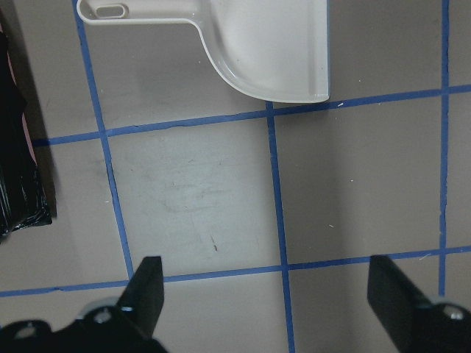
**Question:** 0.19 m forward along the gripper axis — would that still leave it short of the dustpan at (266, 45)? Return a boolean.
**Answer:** True

